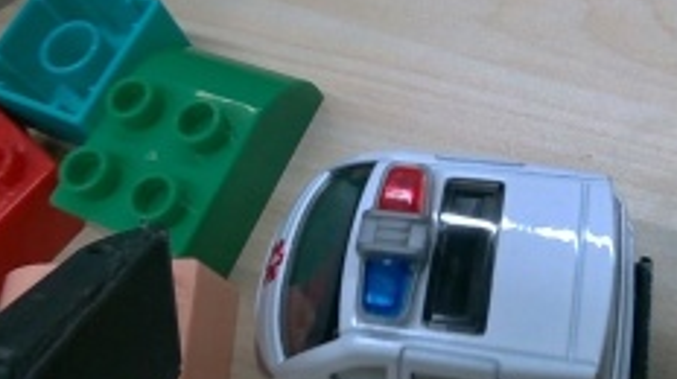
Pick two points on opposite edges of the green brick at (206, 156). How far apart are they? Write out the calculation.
Real span ≈ 3.6 cm
Edge pixels: (104, 102), (271, 191)
Apparent span = √((271 - 104)² + (191 - 102)²) = 189 px
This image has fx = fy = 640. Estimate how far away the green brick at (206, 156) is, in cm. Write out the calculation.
Depth = focal length · real span / apparent span = 640 · 3.6 / 189 = 12.2 cm
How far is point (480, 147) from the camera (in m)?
0.132
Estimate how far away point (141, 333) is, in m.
0.076
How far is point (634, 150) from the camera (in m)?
0.126
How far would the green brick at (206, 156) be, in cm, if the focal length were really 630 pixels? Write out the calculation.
Depth = focal length · real span / apparent span = 630 · 3.6 / 189 = 12.0 cm
